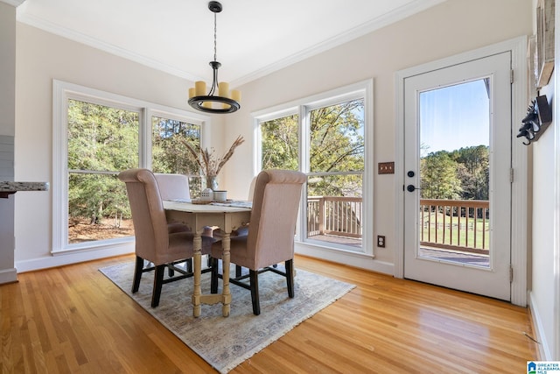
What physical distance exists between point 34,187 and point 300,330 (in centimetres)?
189

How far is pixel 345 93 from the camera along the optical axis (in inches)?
123

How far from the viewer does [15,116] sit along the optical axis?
2.64m

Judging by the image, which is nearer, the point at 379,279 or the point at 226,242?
the point at 226,242

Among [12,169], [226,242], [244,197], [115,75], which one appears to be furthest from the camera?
[244,197]

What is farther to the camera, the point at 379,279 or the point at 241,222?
the point at 379,279

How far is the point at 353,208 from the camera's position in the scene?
3811 mm

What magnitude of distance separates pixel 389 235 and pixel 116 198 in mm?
3486

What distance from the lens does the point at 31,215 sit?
9.27 feet

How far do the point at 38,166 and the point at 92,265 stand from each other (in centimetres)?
124

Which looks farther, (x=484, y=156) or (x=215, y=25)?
(x=215, y=25)

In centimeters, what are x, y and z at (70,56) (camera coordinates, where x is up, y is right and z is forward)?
(154, -247, 307)

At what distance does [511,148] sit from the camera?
2.07 m

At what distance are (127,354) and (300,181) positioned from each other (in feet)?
4.94

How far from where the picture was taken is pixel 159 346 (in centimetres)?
150

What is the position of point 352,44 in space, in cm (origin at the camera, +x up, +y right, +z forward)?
(168, 85, 306)

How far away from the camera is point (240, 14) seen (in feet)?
8.97

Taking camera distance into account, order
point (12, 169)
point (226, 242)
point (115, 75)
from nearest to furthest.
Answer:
point (226, 242) < point (12, 169) < point (115, 75)

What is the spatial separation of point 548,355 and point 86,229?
4294 mm

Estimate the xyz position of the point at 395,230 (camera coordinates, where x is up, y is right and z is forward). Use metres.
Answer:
(-0.45, 1.19, 2.67)

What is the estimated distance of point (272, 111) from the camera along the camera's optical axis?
3.93 m

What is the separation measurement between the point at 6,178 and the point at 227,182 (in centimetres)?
275

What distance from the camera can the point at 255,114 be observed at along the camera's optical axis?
13.7 feet
